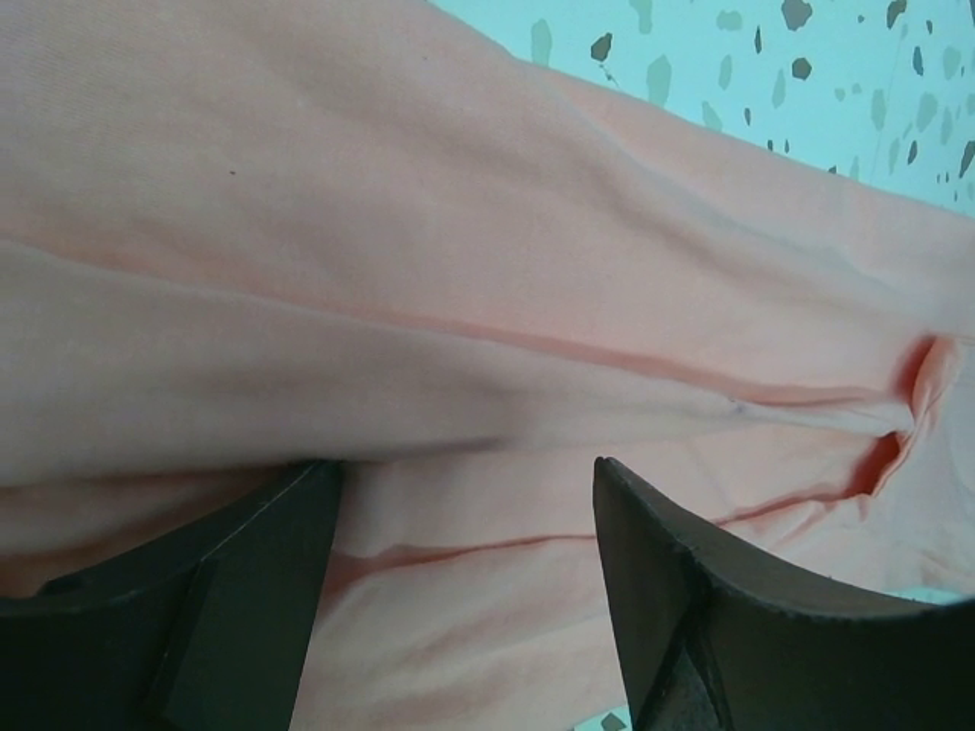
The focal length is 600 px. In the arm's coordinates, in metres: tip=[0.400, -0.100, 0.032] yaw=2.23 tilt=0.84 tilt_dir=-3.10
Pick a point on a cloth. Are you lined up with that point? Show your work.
Cloth: at (310, 227)
Going straight down, the gripper lands at: (431, 449)
Offset right in the picture: about -0.029 m
Offset up in the picture: about 0.058 m
Picture right, in the arm's axes = (cos(yaw), sin(yaw)) = (cos(2.23), sin(2.23)) = (-0.612, 0.790)
Picture up, in the arm's axes = (-sin(yaw), cos(yaw)) = (-0.790, -0.612)
Move = offset right * picture right + offset up * picture up = -0.029 * (-0.612, 0.790) + 0.058 * (-0.790, -0.612) = (-0.028, -0.058) m
Goal = tip + move = (0.400, -0.100) + (-0.028, -0.058) = (0.372, -0.158) m
Distance to move = sqrt((-0.028)^2 + (-0.058)^2) = 0.064 m
Lined up (within 0.02 m)? 0.064 >= 0.02, so no
